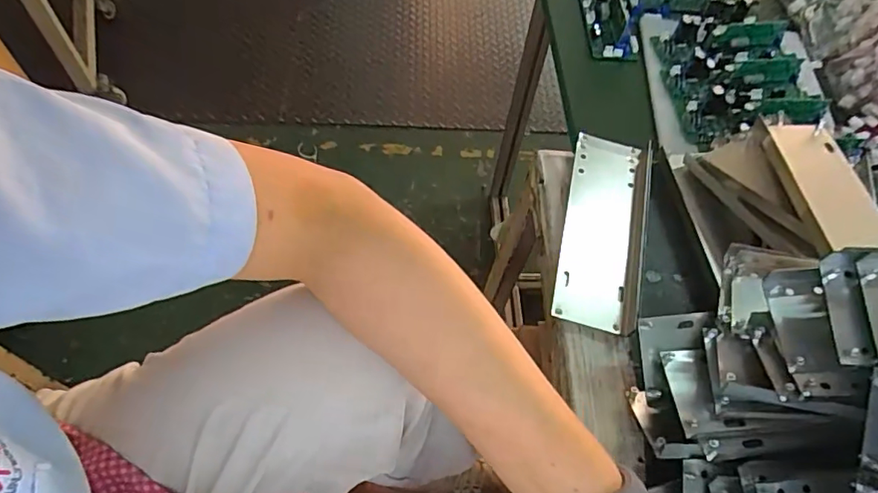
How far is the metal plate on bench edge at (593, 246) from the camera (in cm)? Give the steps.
Opposite edges: (618, 142), (590, 327)
Physical size: about 16.1 cm
Apparent size = sqrt((618 - 590)^2 + (327 - 142)^2) = 187 px
Focal length: about 540 px
Depth = focal length * physical size / apparent size = 540 * 16.1 / 187 = 46.5 cm
